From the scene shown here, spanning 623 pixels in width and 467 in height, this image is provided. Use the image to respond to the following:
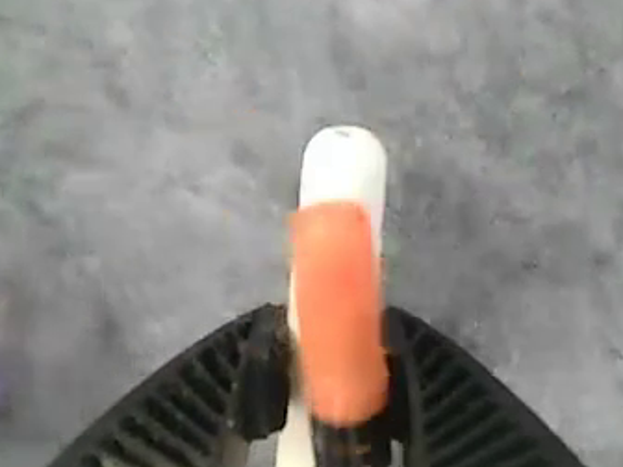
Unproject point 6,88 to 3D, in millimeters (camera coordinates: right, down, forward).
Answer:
(-47, -23, 135)

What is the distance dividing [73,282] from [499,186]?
2.81 inches

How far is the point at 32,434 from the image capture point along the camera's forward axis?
152mm

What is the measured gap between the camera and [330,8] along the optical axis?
0.401ft

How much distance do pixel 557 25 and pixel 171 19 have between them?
57 mm

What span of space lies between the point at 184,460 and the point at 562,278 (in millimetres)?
63

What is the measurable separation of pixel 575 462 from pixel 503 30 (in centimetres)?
6.1

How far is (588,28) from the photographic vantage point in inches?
4.58

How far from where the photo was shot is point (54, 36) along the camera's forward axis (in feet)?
0.43

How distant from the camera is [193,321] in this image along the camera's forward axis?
14.0 cm

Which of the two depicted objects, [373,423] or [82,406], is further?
[82,406]

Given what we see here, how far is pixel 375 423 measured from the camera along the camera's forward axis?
0.381 ft

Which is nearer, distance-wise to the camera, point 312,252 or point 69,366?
point 312,252

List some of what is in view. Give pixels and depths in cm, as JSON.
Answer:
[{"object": "orange cap", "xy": [336, 310], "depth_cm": 11.4}]

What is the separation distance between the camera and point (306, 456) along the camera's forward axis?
0.12 m

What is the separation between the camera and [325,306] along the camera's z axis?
114 millimetres

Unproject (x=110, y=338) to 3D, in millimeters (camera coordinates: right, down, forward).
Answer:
(-33, 17, 144)
